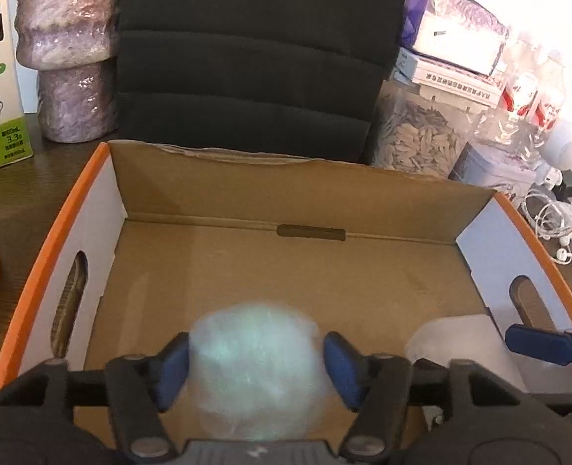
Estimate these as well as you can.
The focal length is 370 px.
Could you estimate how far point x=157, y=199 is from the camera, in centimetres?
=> around 27 cm
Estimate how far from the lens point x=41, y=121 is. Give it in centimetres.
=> around 34 cm
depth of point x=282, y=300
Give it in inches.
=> around 10 in
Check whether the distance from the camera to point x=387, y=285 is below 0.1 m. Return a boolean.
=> false
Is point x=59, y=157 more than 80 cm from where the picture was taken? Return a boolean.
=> false
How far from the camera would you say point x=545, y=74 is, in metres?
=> around 0.40 m
